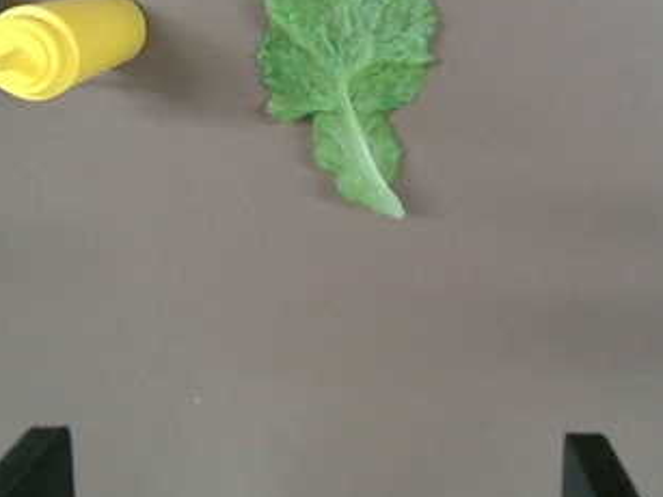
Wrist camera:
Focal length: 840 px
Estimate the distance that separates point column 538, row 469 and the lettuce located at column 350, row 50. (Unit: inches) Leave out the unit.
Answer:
13.6
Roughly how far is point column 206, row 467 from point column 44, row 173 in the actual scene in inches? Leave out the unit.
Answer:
9.8
